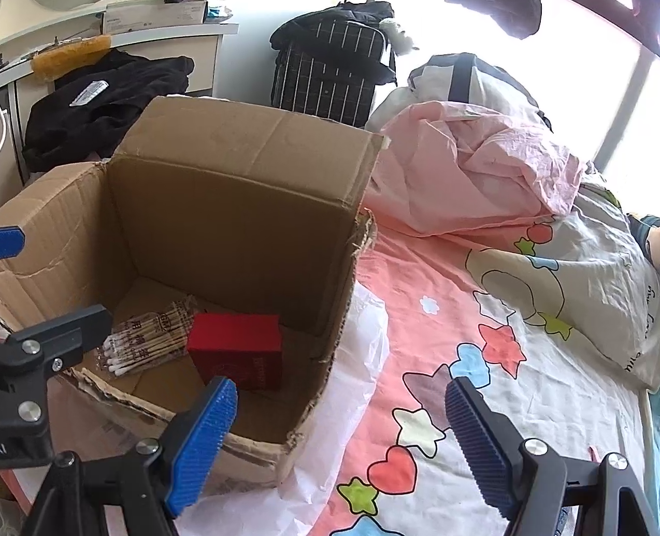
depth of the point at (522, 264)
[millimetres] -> 417
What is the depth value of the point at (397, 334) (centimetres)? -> 34.6
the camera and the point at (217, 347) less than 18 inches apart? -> yes
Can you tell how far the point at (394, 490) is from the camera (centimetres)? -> 21.9
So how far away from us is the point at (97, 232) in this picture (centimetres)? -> 24.8
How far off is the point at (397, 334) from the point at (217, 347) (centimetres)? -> 20.7
